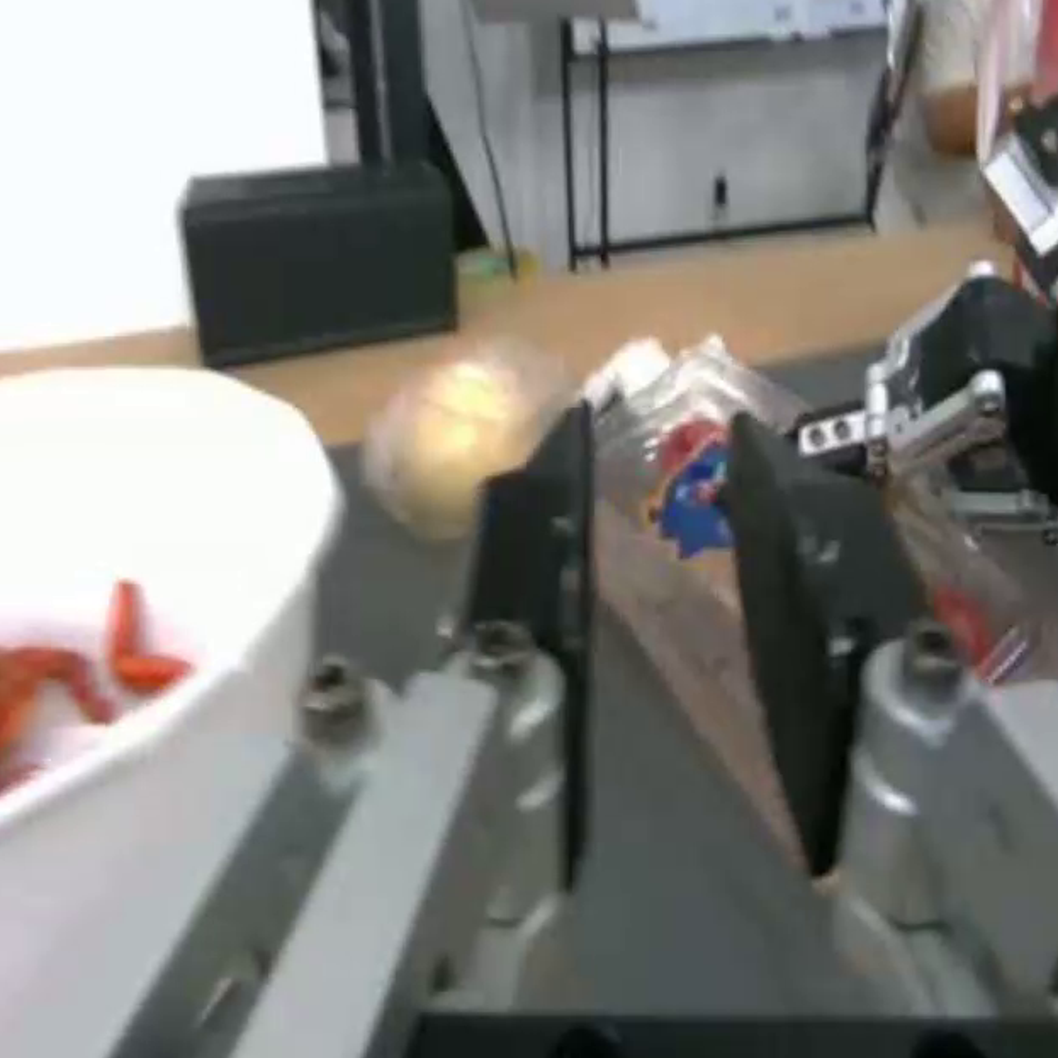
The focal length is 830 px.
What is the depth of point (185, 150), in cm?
69.8
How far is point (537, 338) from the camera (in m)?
0.671
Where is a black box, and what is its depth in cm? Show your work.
Pixel: (308, 260)
Edge pixels: (187, 273), (451, 253)
Apparent size = sqrt((451 - 187)^2 + (273 - 253)^2) = 265 px
Physical size ≈ 19.6 cm
Distance from the camera = focal length * physical size / apparent size = 830 * 19.6 / 265 = 61.4 cm
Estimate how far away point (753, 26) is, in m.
3.092
